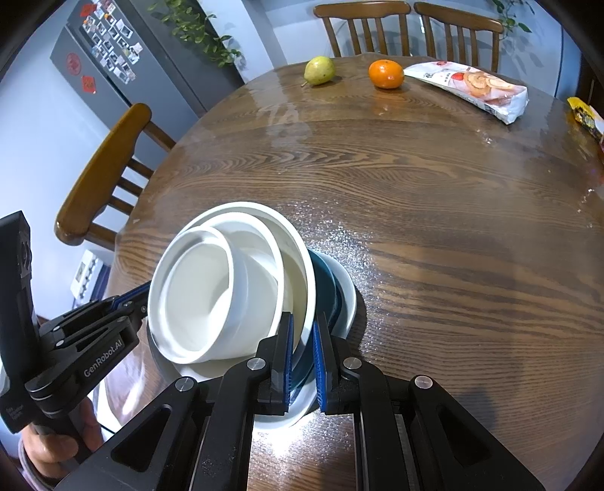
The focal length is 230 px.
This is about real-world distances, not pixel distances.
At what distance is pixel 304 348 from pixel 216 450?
70 mm

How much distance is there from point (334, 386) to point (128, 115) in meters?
0.702

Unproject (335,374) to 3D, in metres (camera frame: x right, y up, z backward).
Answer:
(0.012, -0.039, -0.072)

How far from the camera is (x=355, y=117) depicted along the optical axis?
10.94 inches

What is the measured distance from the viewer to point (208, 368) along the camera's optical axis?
13.3 centimetres

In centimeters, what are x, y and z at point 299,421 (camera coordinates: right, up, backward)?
(0.0, -12.7, -15.0)

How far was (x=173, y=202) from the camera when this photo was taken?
320 millimetres

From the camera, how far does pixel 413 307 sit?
0.164 m

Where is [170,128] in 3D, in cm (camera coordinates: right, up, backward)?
(-73.8, 73.8, -102.5)

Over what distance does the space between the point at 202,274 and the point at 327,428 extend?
152 mm

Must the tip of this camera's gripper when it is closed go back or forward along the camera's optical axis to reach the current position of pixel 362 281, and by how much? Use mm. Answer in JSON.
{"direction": "forward", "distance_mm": 56}

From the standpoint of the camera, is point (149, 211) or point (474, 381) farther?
point (149, 211)

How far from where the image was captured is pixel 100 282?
3.583ft

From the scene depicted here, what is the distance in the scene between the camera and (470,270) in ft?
0.517

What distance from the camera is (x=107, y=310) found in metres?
0.134

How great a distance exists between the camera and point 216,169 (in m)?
0.317

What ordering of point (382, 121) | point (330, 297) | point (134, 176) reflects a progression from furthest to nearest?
point (134, 176) > point (382, 121) > point (330, 297)

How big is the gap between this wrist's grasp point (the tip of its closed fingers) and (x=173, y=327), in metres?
0.089

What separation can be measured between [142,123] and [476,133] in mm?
720

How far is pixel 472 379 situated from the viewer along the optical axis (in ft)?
0.405

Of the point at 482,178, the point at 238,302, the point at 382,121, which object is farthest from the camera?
the point at 382,121

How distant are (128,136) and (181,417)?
2.118 ft

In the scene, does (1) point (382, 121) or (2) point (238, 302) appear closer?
(2) point (238, 302)

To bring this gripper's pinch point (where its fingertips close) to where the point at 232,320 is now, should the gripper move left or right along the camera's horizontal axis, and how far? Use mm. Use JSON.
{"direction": "left", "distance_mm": 33}

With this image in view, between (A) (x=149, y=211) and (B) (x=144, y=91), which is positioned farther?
(B) (x=144, y=91)

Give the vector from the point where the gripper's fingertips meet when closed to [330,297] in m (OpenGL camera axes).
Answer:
(0.018, 0.013, -0.009)

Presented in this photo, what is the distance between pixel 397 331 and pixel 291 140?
0.268 metres
